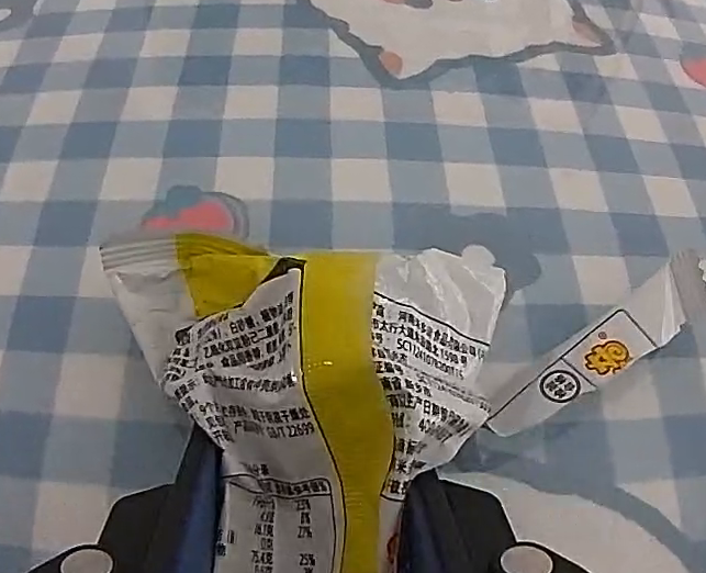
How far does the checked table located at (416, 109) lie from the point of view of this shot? 0.188 m.
